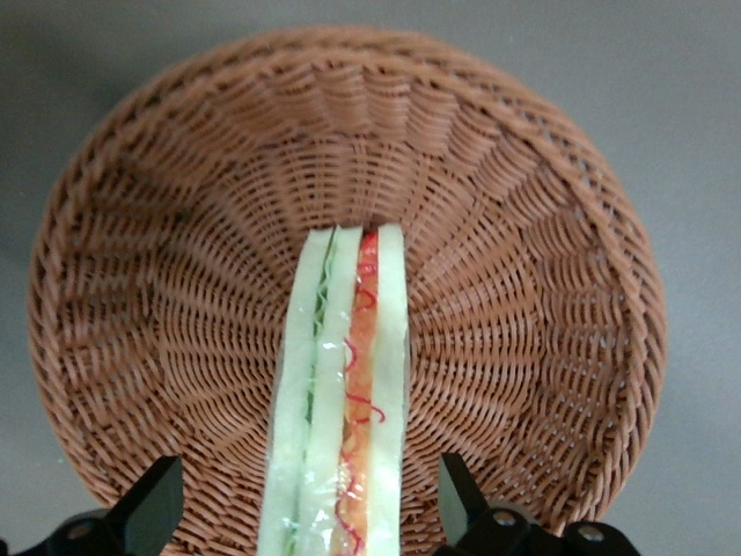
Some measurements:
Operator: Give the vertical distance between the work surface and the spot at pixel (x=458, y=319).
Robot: 1.6 centimeters.
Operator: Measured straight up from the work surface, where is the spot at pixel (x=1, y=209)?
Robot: 0.0 centimeters.
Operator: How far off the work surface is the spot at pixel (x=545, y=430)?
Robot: 2.6 centimeters.
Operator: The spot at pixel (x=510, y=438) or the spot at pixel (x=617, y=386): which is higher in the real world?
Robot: The spot at pixel (x=617, y=386).
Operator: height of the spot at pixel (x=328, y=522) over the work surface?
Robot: 11.3 centimeters.
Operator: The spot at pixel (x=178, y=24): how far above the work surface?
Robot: 0.0 centimeters.
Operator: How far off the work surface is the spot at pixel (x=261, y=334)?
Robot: 1.7 centimeters.
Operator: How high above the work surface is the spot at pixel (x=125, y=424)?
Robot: 3.4 centimeters.
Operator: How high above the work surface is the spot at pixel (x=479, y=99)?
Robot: 5.7 centimeters.
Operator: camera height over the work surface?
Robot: 24.3 centimeters.
